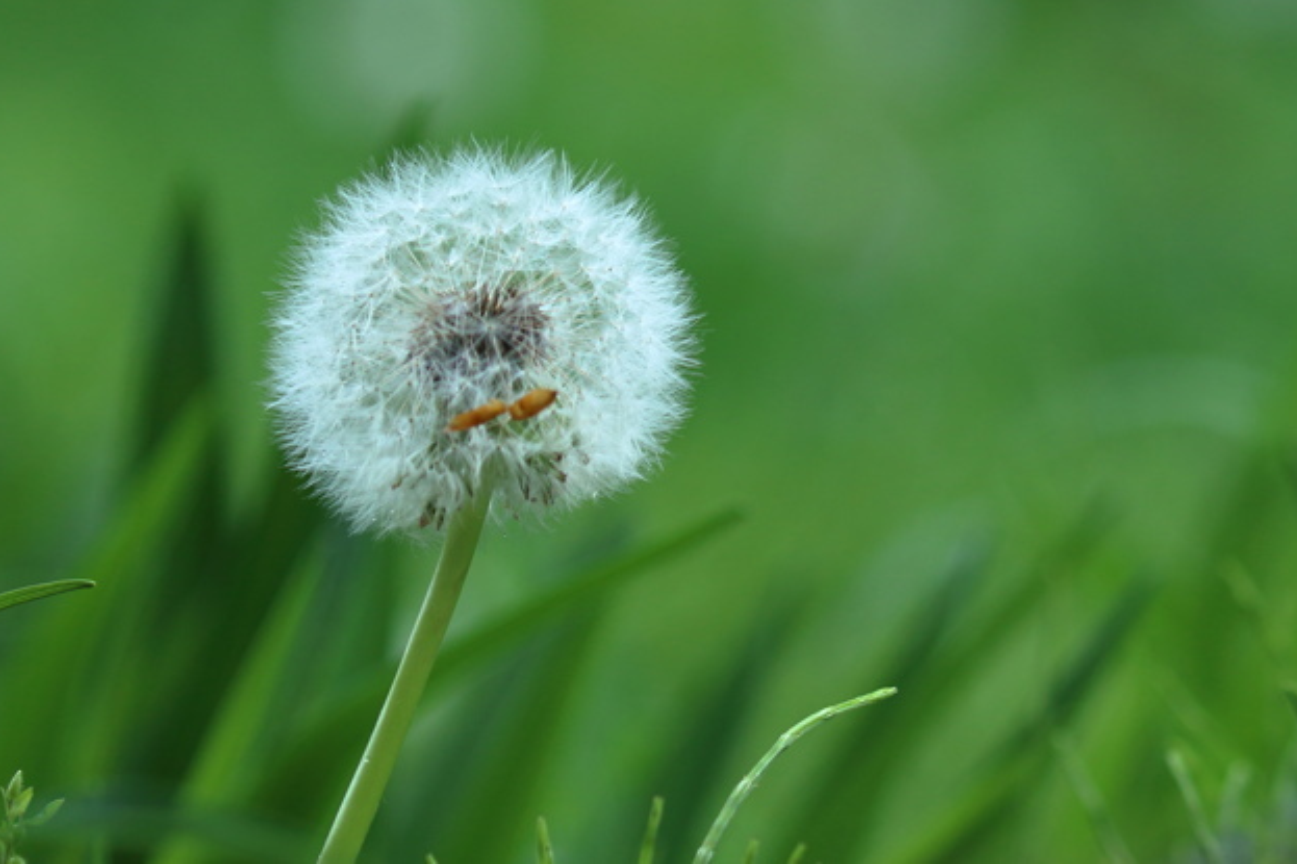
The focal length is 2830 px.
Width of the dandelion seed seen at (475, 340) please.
about 0.044 m
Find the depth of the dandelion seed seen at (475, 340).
about 0.290 m
